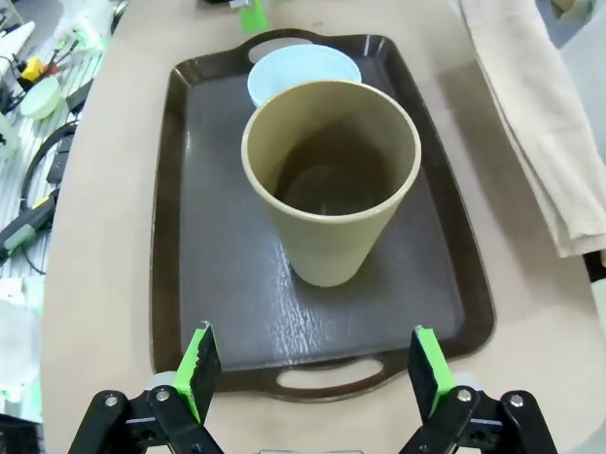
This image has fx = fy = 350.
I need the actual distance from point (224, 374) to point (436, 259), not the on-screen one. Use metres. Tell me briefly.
Just about 0.211 meters.
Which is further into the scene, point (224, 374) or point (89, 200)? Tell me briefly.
Point (89, 200) sits farther back.
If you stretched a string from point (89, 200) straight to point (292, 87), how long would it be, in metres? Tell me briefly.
It comes to 0.305 meters.
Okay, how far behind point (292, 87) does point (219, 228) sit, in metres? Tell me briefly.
Around 0.147 meters deeper.
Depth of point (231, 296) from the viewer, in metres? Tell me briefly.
It's about 0.300 meters away.
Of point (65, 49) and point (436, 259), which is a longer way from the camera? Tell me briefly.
Point (65, 49), it's more distant.
